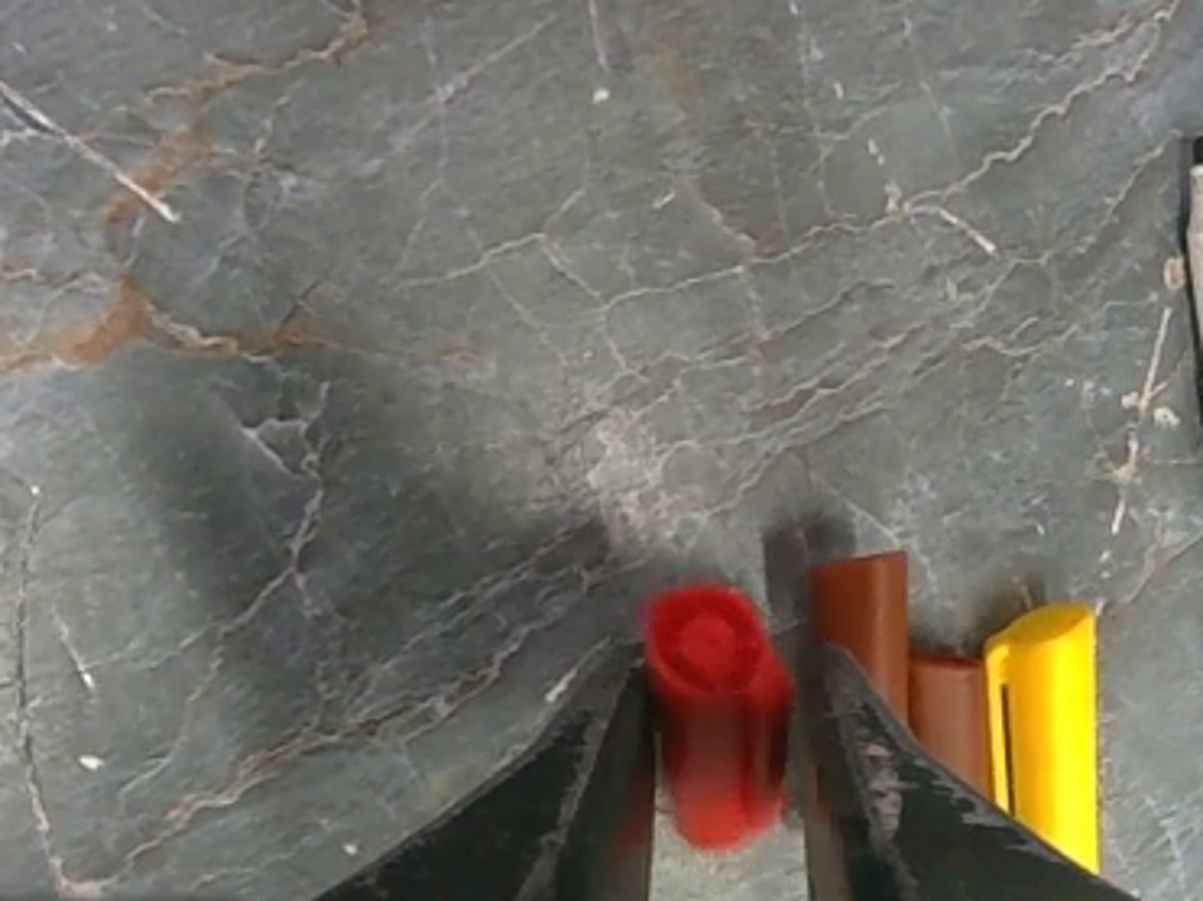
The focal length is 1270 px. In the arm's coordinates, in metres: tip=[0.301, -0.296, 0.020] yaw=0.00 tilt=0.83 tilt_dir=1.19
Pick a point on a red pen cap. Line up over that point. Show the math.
Red pen cap: at (714, 672)
Where the gripper would land: (726, 673)
Error right in the picture ≈ -0.006 m
Error up in the picture ≈ 0.004 m
Picture right, in the arm's axes = (cos(yaw), sin(yaw)) = (cos(0.00), sin(0.00)) = (1.000, 0.000)
Picture up, in the arm's axes = (-sin(yaw), cos(yaw)) = (0.000, 1.000)
Move = error right · picture right + error up · picture up = -0.006 · (1.000, 0.000) + 0.004 · (0.000, 1.000) = (-0.006, 0.004) m
Target = tip + move = (0.301, -0.296) + (-0.006, 0.004) = (0.295, -0.292) m
Length of the move = √((-0.006)² + 0.004²) = 0.007 m
Lined up before moving (within 0.02 m)? 0.007 < 0.02, so yes
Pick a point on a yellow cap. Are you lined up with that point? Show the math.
Yellow cap: at (1039, 659)
Where the gripper would land: (726, 673)
Error right in the picture ≈ 0.042 m
Error up in the picture ≈ -0.002 m
Picture right, in the arm's axes = (cos(yaw), sin(yaw)) = (cos(0.00), sin(0.00)) = (1.000, 0.000)
Picture up, in the arm's axes = (-sin(yaw), cos(yaw)) = (0.000, 1.000)
Move = error right · picture right + error up · picture up = 0.042 · (1.000, 0.000) + (-0.002) · (0.000, 1.000) = (0.042, -0.002) m
Target = tip + move = (0.301, -0.296) + (0.042, -0.002) = (0.343, -0.298) m
Length of the move = √(0.042² + (-0.002)²) = 0.042 m
Lined up (within 0.02 m)? 0.042 ≥ 0.02, so no
